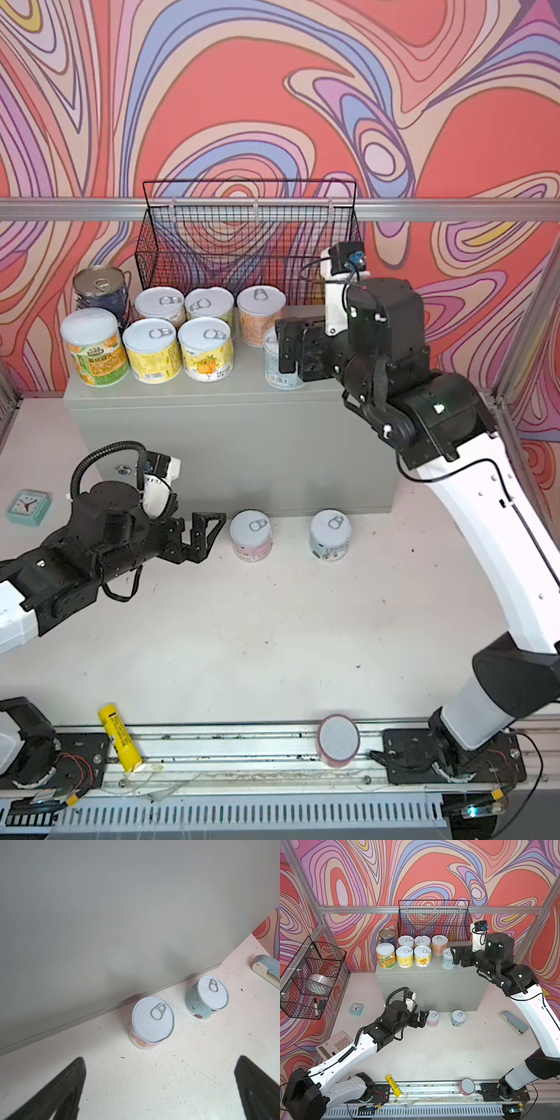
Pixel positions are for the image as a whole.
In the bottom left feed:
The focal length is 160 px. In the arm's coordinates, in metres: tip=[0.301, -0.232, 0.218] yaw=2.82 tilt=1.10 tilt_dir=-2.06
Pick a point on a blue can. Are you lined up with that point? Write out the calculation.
Blue can: pixel (206, 996)
Where the gripper would land if lowered vertically: (118, 1084)
Offset right in the image ≈ 0.148 m
Offset up in the image ≈ 0.141 m
Image right, in the arm's axes = (cos(yaw), sin(yaw)) = (cos(2.82), sin(2.82)) = (-0.949, 0.316)
Image up, in the arm's axes = (-sin(yaw), cos(yaw)) = (-0.316, -0.949)
Move = offset right × image right + offset up × image up = 0.148 × (-0.949, 0.316) + 0.141 × (-0.316, -0.949) = (-0.185, -0.087) m
New position = tip + move = (0.301, -0.232) + (-0.185, -0.087) = (0.116, -0.319) m
Length of the move = √((-0.185)² + (-0.087)²) = 0.204 m
Lined up (within 0.02 m)? 0.204 ≥ 0.02, so no
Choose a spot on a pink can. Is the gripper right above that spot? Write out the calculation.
Pink can: pixel (152, 1021)
Where the gripper would land if lowered vertically: (118, 1084)
Offset right in the image ≈ 0.036 m
Offset up in the image ≈ 0.082 m
Image right, in the arm's axes = (cos(yaw), sin(yaw)) = (cos(2.82), sin(2.82)) = (-0.949, 0.316)
Image up, in the arm's axes = (-sin(yaw), cos(yaw)) = (-0.316, -0.949)
Move = offset right × image right + offset up × image up = 0.036 × (-0.949, 0.316) + 0.082 × (-0.316, -0.949) = (-0.060, -0.066) m
New position = tip + move = (0.301, -0.232) + (-0.060, -0.066) = (0.241, -0.298) m
Length of the move = √((-0.060)² + (-0.066)²) = 0.089 m
Lined up (within 0.02 m)? 0.089 ≥ 0.02, so no
